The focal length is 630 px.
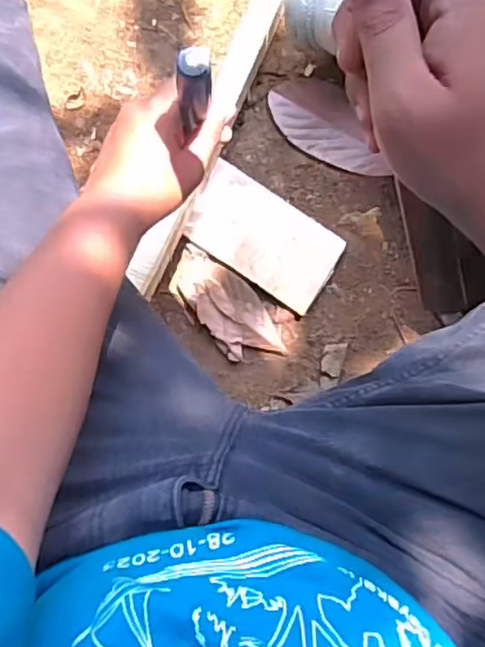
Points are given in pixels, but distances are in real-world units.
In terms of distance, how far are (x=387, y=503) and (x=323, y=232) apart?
12.12 inches

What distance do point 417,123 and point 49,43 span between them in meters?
0.625

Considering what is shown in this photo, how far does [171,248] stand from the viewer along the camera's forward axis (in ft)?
2.062

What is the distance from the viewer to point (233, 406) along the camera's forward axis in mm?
490

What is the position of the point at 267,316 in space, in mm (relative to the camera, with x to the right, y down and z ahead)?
(26, -8, 655)

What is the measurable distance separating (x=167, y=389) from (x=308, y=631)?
21.7 centimetres

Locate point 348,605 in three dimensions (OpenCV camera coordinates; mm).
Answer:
(50, 132, 310)

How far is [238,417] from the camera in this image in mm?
478

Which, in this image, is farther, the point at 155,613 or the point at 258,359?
the point at 258,359

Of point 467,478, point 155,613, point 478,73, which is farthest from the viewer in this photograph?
point 467,478

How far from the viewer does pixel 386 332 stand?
647 mm

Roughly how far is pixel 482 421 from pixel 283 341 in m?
0.263

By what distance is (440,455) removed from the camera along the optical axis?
42.9 centimetres

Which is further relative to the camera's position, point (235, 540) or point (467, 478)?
point (467, 478)

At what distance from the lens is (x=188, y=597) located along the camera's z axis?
12.30 inches

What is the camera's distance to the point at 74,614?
0.327 m

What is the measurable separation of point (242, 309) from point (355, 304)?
0.118m

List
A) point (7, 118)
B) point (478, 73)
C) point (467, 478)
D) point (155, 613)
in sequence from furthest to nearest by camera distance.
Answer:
1. point (7, 118)
2. point (467, 478)
3. point (155, 613)
4. point (478, 73)

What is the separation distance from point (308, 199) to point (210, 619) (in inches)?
18.51

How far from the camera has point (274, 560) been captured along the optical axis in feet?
1.106

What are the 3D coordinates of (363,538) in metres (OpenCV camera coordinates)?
(0.079, 0.138, 0.423)

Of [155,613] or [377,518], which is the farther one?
[377,518]

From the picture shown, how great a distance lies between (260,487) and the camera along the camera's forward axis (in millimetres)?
430
